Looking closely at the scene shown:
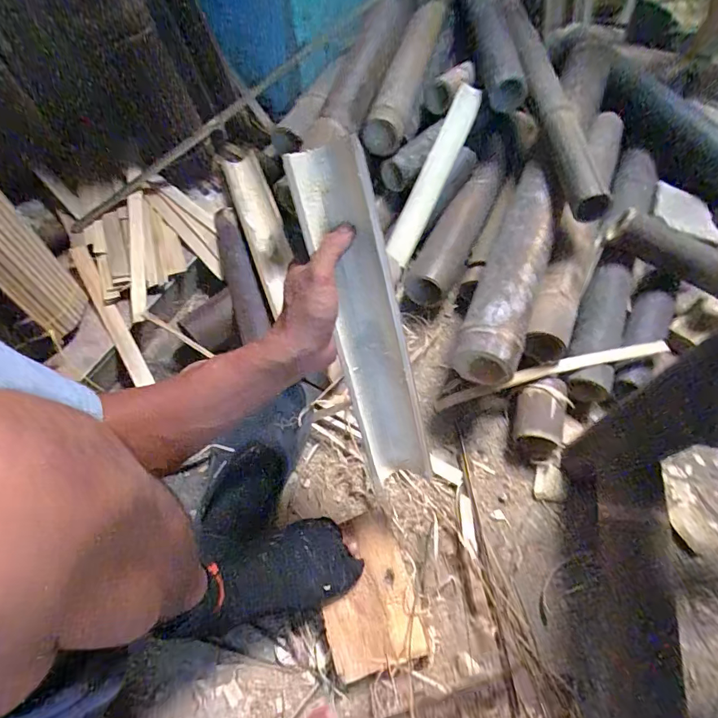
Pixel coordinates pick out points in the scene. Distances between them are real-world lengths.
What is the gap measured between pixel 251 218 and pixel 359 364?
39.9cm

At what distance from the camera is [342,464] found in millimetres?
630

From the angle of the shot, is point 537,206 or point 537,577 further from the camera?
point 537,206

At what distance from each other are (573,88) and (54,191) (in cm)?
92.7

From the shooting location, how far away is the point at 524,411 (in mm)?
633

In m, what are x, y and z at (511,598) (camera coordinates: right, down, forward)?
(0.190, 0.297, 0.539)

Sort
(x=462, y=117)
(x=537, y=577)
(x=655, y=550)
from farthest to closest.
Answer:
(x=462, y=117), (x=537, y=577), (x=655, y=550)

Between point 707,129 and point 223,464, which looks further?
point 707,129

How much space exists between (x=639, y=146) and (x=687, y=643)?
826 mm

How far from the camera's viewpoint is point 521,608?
1.759 feet

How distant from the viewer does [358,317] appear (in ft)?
1.44

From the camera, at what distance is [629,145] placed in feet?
2.77

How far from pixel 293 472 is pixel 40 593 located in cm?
47.8

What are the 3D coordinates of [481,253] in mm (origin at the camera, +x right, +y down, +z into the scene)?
(207, -178, 733)

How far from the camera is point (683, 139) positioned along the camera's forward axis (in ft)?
2.67

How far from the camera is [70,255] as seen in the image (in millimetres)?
678

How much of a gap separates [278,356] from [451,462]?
14.85 inches

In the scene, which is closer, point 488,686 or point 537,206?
point 488,686

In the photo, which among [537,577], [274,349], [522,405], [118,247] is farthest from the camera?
[118,247]

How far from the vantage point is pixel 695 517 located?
583 mm

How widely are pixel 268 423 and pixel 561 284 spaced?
468 mm

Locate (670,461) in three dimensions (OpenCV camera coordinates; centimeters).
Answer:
(44.5, 14.7, 62.1)

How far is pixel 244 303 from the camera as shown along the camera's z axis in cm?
70.2
